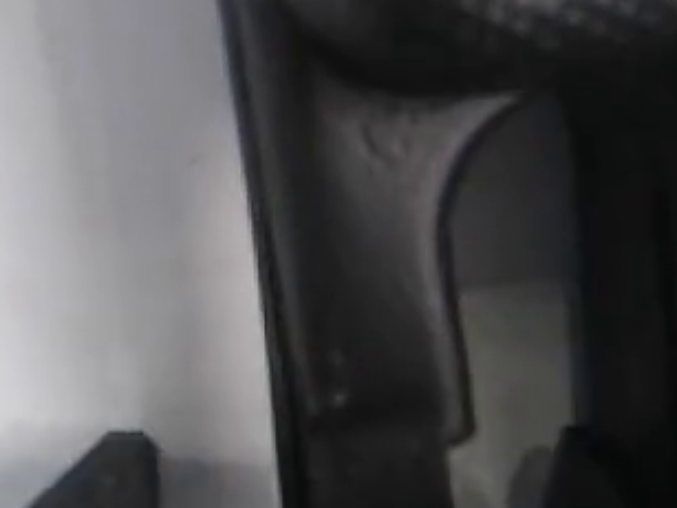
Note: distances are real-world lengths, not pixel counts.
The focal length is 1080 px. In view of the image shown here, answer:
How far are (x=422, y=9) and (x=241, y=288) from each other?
0.213 feet

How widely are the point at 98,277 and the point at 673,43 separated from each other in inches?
2.86

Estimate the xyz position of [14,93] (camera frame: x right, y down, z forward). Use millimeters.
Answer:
(-35, -17, 117)

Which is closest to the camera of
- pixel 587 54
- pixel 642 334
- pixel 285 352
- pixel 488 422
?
pixel 587 54

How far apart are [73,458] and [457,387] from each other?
5.4 centimetres

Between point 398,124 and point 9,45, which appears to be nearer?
point 398,124

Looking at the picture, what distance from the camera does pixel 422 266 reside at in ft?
0.293

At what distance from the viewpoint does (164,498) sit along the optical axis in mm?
131

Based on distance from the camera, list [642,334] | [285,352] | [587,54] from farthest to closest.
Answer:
[642,334] → [285,352] → [587,54]

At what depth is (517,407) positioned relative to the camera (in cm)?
13.8

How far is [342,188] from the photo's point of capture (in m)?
0.086

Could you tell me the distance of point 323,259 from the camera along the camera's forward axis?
3.47 inches

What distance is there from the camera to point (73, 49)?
11.7 cm

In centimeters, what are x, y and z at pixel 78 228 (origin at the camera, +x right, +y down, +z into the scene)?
(-2.9, -0.3, 12.2)

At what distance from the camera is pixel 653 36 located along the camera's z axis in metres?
0.072

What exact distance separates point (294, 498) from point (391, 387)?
16 mm

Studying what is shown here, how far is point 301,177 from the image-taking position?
8.6cm

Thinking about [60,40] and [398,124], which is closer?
[398,124]

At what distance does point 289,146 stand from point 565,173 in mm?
55

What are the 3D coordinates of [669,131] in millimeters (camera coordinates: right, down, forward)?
(30, -11, 99)

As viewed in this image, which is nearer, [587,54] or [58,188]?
[587,54]

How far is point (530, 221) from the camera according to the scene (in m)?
0.132
